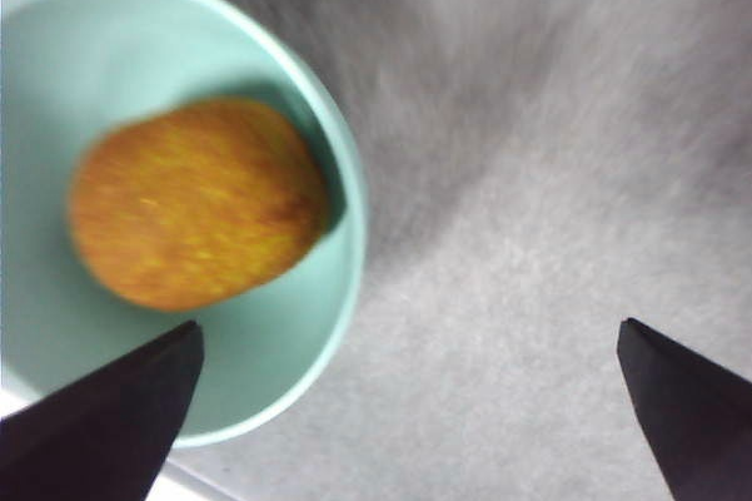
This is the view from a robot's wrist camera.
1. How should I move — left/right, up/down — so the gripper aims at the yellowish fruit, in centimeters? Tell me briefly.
The offset is 5.6 centimeters left and 2.0 centimeters up.
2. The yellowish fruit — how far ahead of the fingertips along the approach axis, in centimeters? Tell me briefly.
Looks like 3.1 centimeters.
